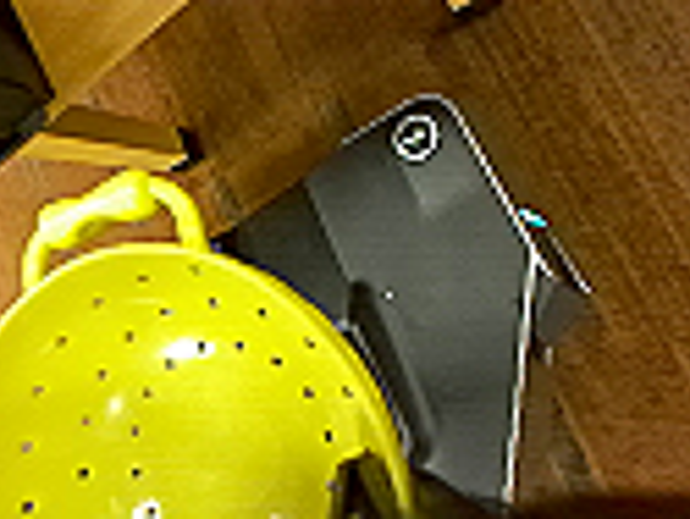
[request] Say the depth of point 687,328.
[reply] 78.7 centimeters
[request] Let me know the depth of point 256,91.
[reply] 107.0 centimeters
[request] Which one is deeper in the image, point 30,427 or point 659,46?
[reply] point 659,46
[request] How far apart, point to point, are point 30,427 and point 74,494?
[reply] 2.4 centimeters
